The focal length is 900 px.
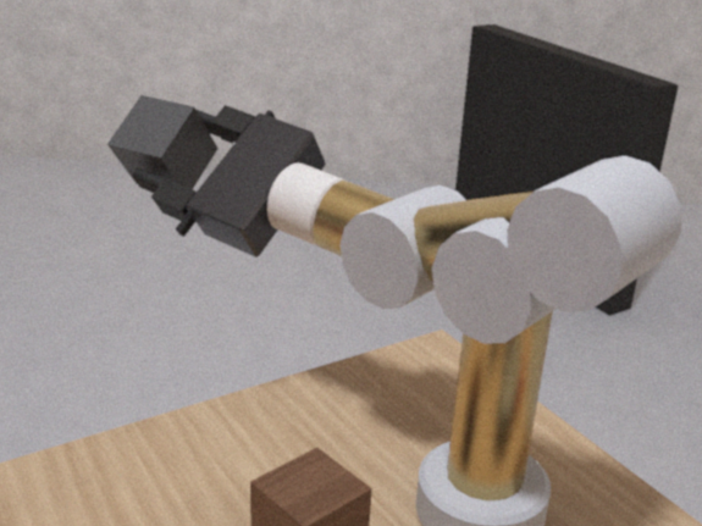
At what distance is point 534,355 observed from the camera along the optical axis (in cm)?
56.3

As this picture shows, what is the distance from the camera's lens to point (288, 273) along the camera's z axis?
2403 mm

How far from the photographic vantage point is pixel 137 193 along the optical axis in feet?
9.329

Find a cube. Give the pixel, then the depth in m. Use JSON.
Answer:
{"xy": [164, 140], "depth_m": 0.737}

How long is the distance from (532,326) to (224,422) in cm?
29.7

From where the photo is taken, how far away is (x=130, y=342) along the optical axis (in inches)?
81.31

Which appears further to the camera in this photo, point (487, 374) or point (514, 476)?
point (514, 476)

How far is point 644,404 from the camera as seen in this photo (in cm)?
192.4

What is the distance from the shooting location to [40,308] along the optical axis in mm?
2185

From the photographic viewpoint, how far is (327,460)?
1.976ft

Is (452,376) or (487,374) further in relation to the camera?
(452,376)

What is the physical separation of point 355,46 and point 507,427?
2.404 m

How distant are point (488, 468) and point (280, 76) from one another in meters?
2.445

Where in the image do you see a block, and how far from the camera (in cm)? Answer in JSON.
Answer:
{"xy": [309, 513], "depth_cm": 55.7}

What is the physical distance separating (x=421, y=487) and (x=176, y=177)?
0.323 m

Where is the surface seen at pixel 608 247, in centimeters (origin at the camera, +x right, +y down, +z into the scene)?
(13.6, -0.8, 46.6)

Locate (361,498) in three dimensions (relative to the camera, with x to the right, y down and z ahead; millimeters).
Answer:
(7, 151, 575)

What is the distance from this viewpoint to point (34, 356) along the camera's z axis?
78.58 inches
